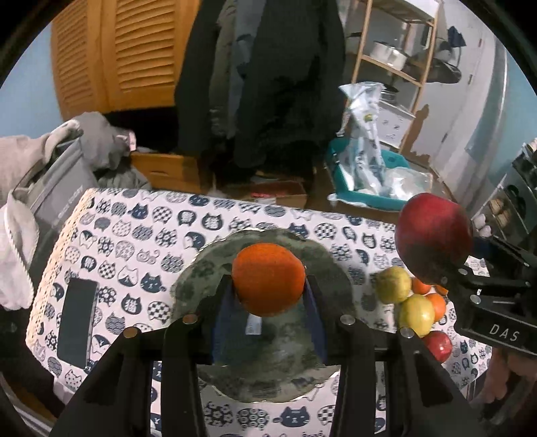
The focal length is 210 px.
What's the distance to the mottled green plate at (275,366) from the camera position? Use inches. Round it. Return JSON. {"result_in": 9}
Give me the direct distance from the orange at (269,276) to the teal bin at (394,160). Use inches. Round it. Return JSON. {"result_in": 33}
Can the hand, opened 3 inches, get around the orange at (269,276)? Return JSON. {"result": true}
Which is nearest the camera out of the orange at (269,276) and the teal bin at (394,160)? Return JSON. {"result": "orange"}
